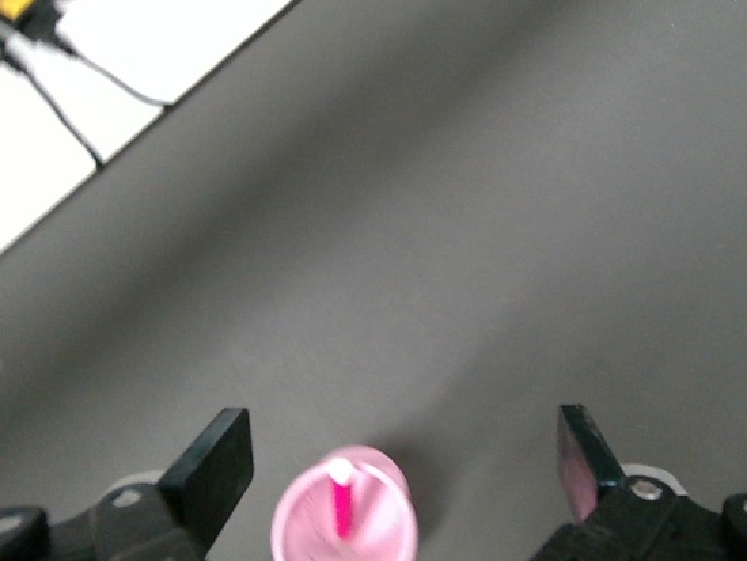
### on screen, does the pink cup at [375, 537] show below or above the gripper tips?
Below.

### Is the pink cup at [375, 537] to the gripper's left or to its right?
Left.

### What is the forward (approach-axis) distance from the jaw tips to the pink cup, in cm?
About 21.6 centimetres.

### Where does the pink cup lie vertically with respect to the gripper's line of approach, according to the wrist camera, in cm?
Down by 18.1 centimetres.

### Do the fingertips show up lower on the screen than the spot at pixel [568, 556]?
No.

